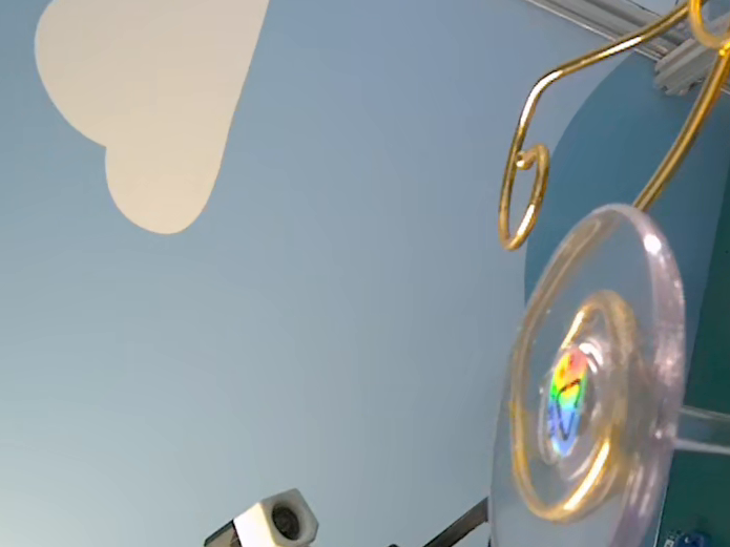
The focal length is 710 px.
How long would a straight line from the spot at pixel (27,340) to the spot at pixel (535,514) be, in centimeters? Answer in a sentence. Measured in 3D, the distance from the spot at pixel (27,340) to the spot at pixel (535,514) is 70.1 cm.
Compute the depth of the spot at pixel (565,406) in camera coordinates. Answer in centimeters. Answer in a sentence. The spot at pixel (565,406) sits 12.6 cm from the camera.
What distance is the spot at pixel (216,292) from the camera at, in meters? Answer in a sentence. The depth of the spot at pixel (216,292) is 0.767 m.
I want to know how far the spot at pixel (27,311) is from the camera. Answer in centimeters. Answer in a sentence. The camera is separated from the spot at pixel (27,311) by 76.0 cm.
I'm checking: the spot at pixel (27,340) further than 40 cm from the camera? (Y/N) Y.
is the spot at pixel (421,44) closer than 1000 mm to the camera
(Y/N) Y.
